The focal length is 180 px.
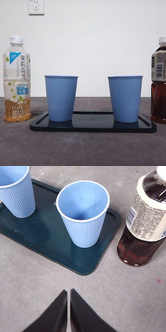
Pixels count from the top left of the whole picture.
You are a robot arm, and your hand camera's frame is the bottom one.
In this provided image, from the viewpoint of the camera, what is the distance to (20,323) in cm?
31.5

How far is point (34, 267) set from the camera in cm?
36.1

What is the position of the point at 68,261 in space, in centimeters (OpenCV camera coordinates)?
(-2.8, 2.4, 36.2)

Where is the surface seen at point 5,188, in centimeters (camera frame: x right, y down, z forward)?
(-13.4, -10.5, 31.3)

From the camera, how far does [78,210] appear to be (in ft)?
1.184

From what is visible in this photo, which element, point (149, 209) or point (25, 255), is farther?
point (25, 255)

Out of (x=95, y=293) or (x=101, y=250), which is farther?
(x=101, y=250)

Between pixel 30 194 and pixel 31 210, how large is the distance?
4.5cm

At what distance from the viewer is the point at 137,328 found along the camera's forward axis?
1.015 feet

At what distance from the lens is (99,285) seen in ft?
1.124

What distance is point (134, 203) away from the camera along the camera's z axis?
232mm

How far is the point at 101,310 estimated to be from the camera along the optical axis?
323 mm

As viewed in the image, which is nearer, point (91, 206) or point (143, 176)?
point (143, 176)

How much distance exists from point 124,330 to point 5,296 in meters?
0.218

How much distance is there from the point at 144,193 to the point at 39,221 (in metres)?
0.255

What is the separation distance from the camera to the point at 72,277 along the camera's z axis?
0.351 m

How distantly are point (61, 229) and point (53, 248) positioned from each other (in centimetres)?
4.7
